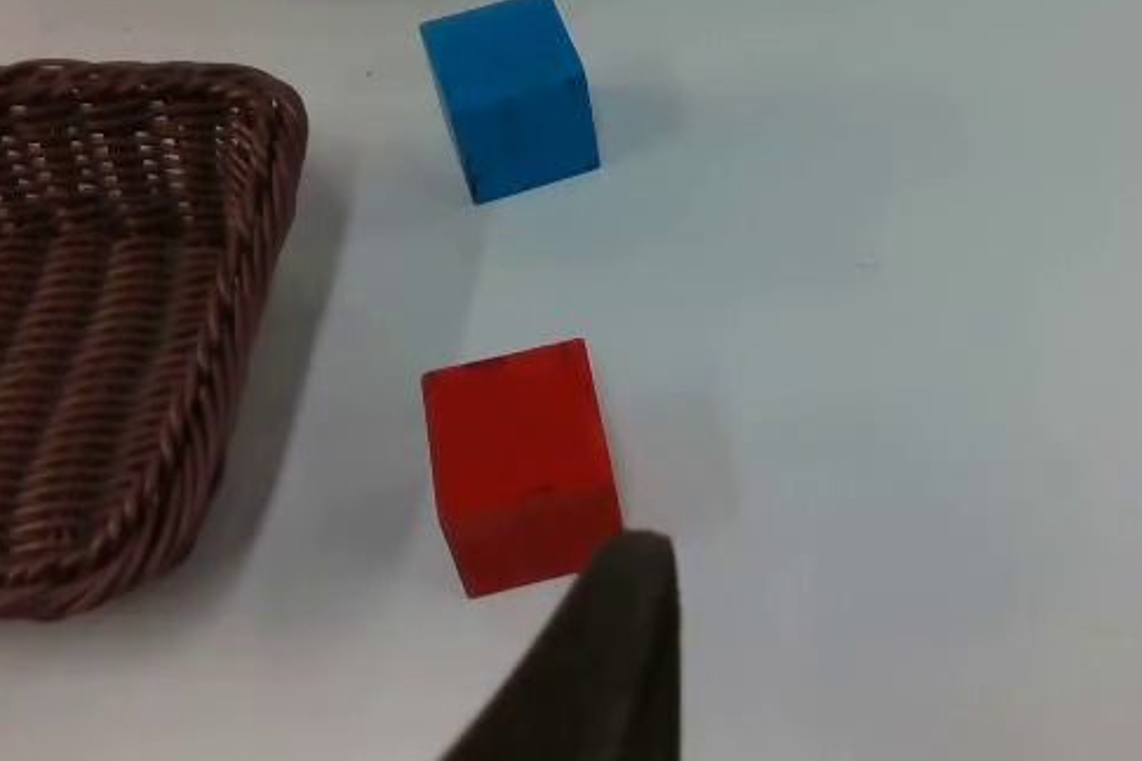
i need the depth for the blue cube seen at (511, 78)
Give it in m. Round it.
0.48 m.
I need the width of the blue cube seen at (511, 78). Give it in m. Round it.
0.05 m.
